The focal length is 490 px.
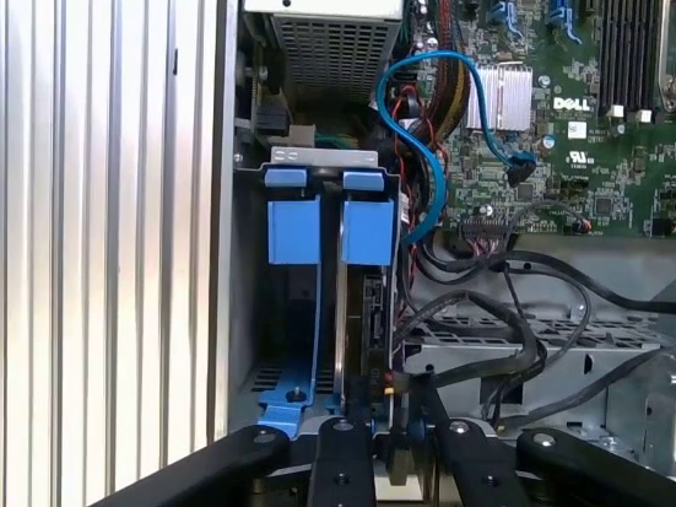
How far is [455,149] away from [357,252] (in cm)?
17.0

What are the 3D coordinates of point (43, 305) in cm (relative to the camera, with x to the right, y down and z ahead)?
(-20.8, 3.6, 34.6)

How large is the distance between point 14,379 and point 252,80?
0.287 metres

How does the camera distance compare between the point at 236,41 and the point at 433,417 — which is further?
the point at 236,41

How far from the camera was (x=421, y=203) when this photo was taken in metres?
0.286

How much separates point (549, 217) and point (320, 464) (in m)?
0.301

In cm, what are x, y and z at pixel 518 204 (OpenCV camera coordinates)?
(12.8, -3.5, 34.1)

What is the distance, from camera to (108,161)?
1.129ft

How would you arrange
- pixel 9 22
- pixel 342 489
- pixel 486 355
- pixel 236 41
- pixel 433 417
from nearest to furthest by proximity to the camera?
pixel 342 489
pixel 433 417
pixel 236 41
pixel 486 355
pixel 9 22

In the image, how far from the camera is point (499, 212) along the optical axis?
0.341 metres

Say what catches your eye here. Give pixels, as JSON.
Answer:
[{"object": "small black wire plug", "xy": [399, 443]}, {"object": "loose black cables", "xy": [528, 341]}]

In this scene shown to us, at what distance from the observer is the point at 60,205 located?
1.127 ft

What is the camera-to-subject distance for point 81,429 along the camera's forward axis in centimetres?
35.2

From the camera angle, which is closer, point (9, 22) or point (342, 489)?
point (342, 489)

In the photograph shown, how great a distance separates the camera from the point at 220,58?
0.616 ft

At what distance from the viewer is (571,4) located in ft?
1.074

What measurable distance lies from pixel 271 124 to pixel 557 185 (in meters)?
0.225

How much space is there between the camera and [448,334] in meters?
0.287
